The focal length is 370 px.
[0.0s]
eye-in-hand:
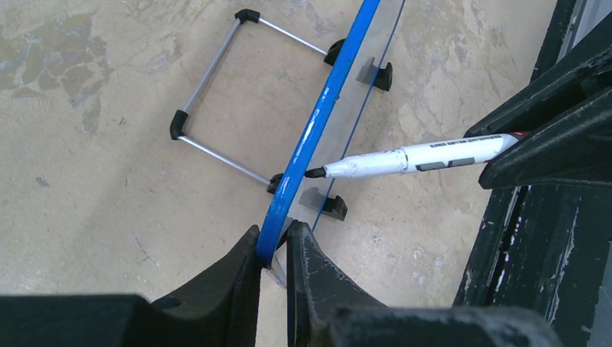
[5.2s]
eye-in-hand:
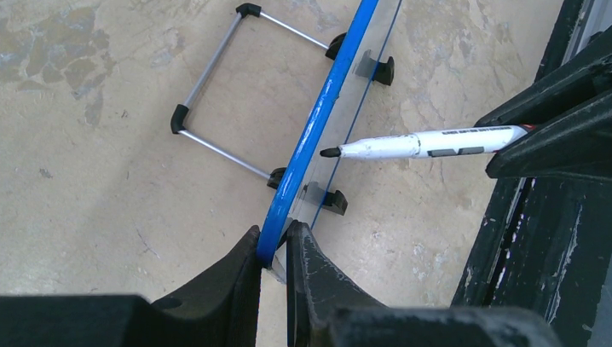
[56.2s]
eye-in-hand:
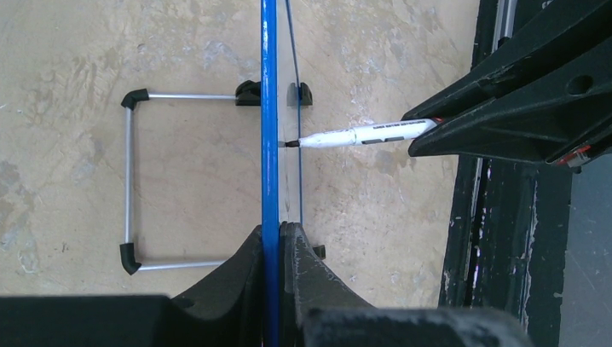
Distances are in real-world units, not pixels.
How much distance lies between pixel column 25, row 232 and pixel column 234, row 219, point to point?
approx. 17 centimetres
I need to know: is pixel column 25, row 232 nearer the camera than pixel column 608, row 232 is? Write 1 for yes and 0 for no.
1
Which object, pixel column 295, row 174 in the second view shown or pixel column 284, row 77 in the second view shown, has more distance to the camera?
pixel column 284, row 77 in the second view shown
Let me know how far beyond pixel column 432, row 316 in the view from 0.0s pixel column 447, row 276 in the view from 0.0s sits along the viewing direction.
approx. 33 centimetres
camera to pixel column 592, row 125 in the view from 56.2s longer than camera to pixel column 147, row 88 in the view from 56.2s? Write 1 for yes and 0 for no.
0
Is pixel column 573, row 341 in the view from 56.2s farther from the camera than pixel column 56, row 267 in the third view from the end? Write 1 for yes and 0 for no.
1
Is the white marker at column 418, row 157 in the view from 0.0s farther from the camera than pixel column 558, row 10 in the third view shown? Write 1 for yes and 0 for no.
0
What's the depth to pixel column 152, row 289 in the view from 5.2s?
approx. 29 centimetres
